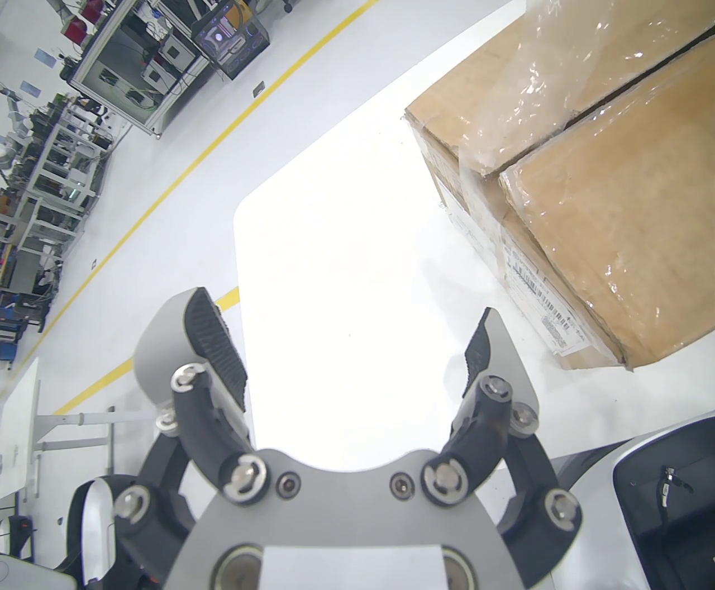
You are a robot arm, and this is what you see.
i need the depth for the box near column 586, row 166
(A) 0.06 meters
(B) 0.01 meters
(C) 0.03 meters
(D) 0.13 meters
D
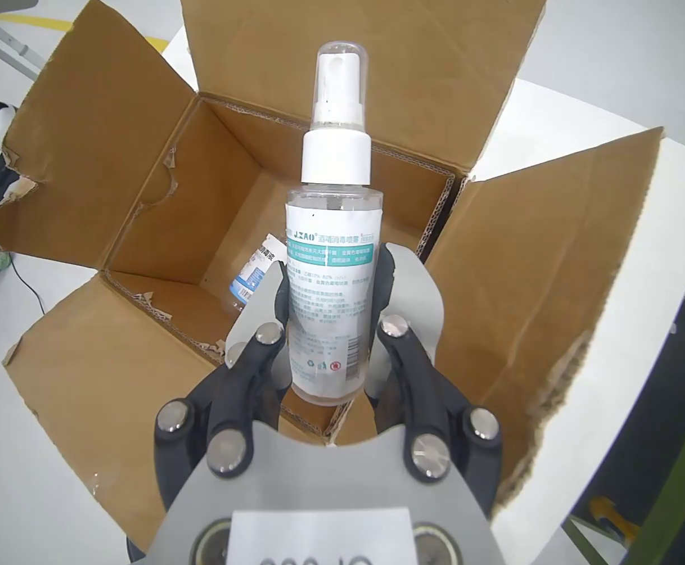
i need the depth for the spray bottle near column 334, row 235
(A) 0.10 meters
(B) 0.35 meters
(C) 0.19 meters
A
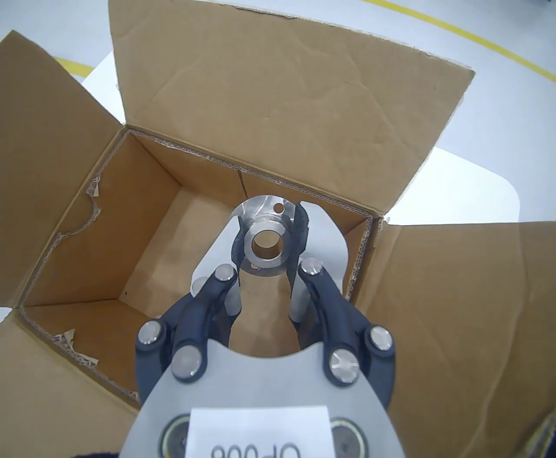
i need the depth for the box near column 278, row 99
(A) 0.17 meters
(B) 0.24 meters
A
